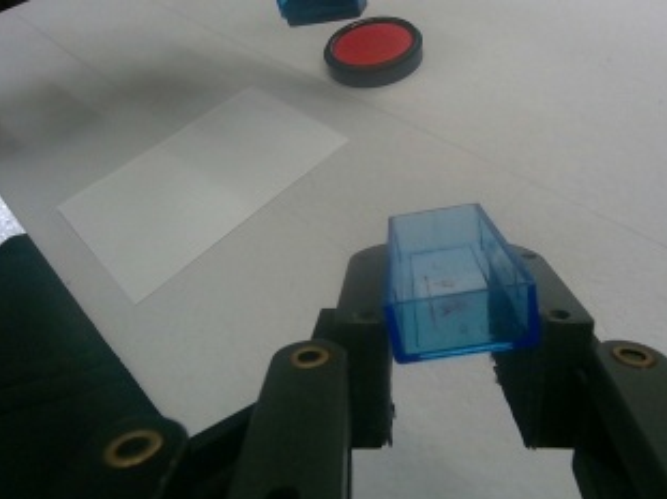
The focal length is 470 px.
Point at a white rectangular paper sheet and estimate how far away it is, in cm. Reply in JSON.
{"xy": [149, 217], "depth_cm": 26.6}
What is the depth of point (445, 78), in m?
0.307
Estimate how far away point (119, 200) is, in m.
0.278
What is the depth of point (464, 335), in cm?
7.8
